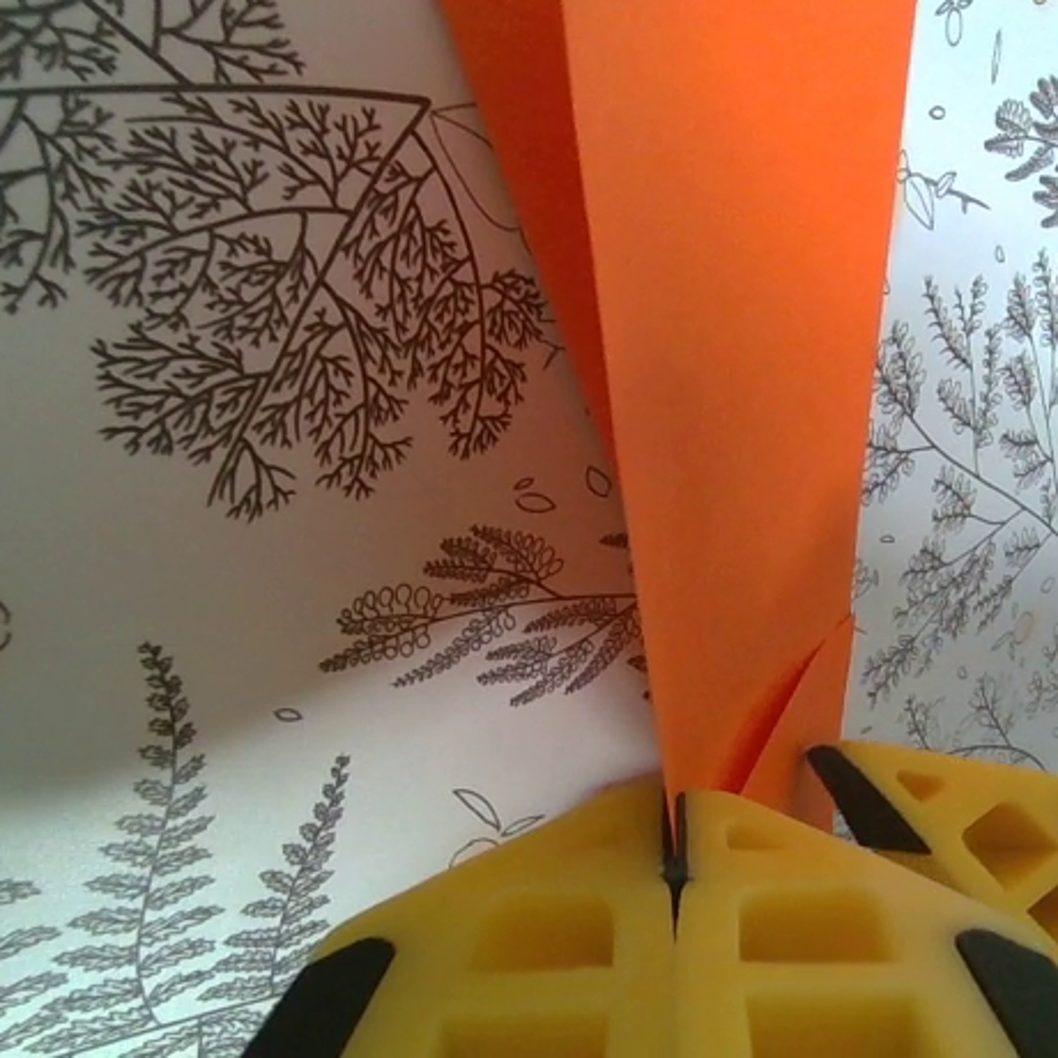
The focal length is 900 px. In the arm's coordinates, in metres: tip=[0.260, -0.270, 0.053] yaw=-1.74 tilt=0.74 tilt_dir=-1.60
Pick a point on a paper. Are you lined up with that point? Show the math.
Paper: at (718, 300)
Where the gripper would land if lowered straight down: (476, 690)
Gap right in the image: about 0.037 m
Gap up in the image: about 0.048 m
Image right, in the arm's axes = (cos(yaw), sin(yaw)) = (cos(-1.74), sin(-1.74)) = (-0.168, -0.986)
Image up, in the arm's axes = (-sin(yaw), cos(yaw)) = (0.986, -0.168)
Move = gap right * image right + gap up * image up = 0.037 * (-0.168, -0.986) + 0.048 * (0.986, -0.168) = (0.041, -0.045) m
Target = tip + move = (0.260, -0.270) + (0.041, -0.045) = (0.301, -0.315) m
Length of the move = sqrt(0.041^2 + (-0.045)^2) = 0.061 m
Lined up (within 0.02 m)? 0.061 >= 0.02, so no
